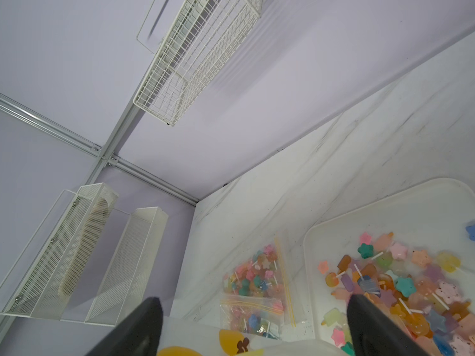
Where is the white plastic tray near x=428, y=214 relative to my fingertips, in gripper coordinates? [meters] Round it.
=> 0.26 m right / 0.09 m down / 0.21 m forward
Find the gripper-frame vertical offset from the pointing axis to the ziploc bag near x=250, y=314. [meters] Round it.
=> 0.35 m down
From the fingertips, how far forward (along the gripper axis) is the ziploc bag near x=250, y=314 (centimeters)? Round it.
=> 23 cm
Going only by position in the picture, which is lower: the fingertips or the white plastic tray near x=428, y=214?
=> the fingertips
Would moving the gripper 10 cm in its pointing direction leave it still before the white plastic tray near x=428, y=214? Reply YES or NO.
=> YES
